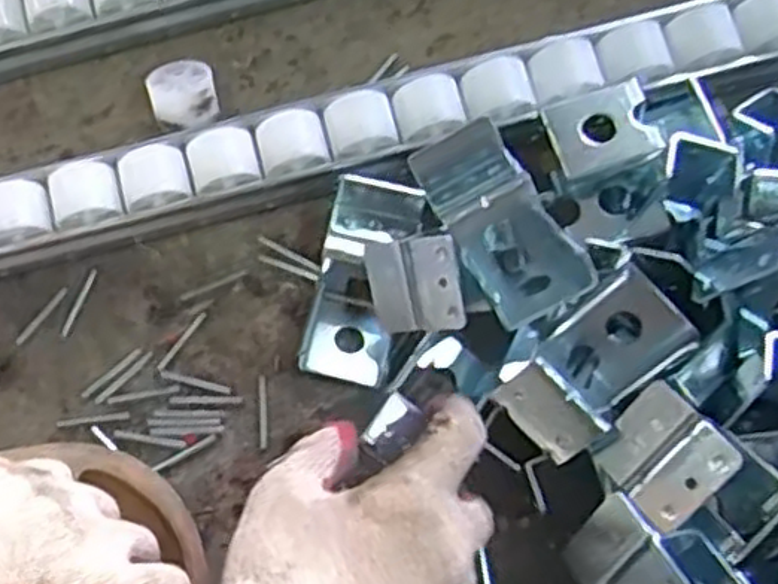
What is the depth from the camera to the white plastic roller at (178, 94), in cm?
49.5
